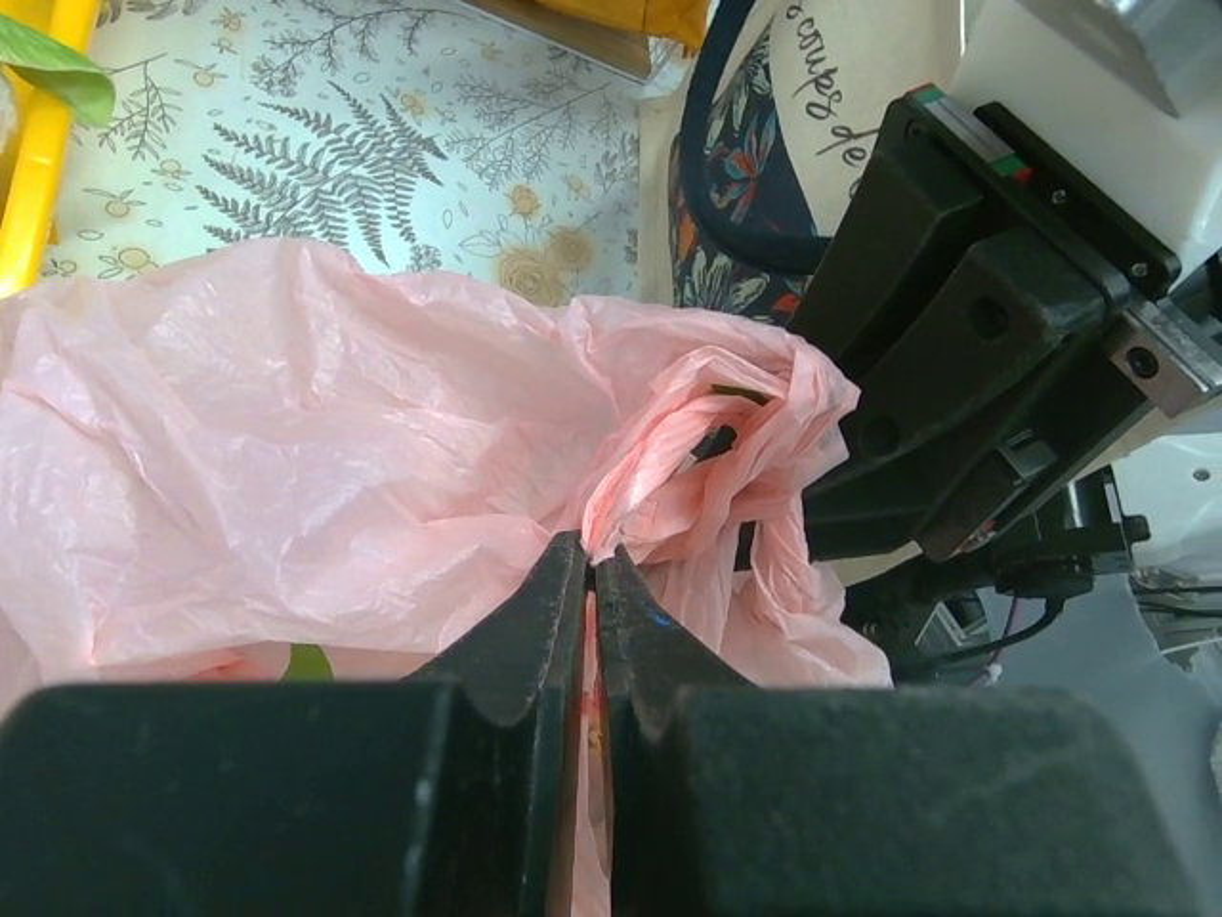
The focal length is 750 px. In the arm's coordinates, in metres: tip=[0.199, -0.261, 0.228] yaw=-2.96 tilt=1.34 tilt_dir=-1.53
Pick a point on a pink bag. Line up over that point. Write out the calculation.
Pink bag: pixel (270, 447)
Where the gripper would land: (331, 682)
Gap right in the picture ≈ -0.055 m
Gap up in the picture ≈ 0.036 m
Picture right, in the arm's axes = (cos(yaw), sin(yaw)) = (cos(-2.96), sin(-2.96)) = (-0.984, -0.181)
Picture up, in the arm's axes = (-sin(yaw), cos(yaw)) = (0.181, -0.984)
Move = gap right × picture right + gap up × picture up = -0.055 × (-0.984, -0.181) + 0.036 × (0.181, -0.984) = (0.061, -0.025) m
New position = tip + move = (0.199, -0.261) + (0.061, -0.025) = (0.260, -0.286) m
Length of the move = √(0.061² + (-0.025)²) = 0.066 m
Lined up before moving (within 0.02 m)? 0.066 ≥ 0.02, so no
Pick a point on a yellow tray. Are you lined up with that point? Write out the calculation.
Yellow tray: pixel (31, 163)
Where the gripper would land: (331, 682)
Gap right in the picture ≈ -0.141 m
Gap up in the picture ≈ 0.151 m
Picture right, in the arm's axes = (cos(yaw), sin(yaw)) = (cos(-2.96), sin(-2.96)) = (-0.984, -0.181)
Picture up, in the arm's axes = (-sin(yaw), cos(yaw)) = (0.181, -0.984)
Move = gap right × picture right + gap up × picture up = -0.141 × (-0.984, -0.181) + 0.151 × (0.181, -0.984) = (0.166, -0.123) m
New position = tip + move = (0.199, -0.261) + (0.166, -0.123) = (0.365, -0.384) m
Length of the move = √(0.166² + (-0.123)²) = 0.207 m
Lined up (within 0.02 m)? 0.207 ≥ 0.02, so no
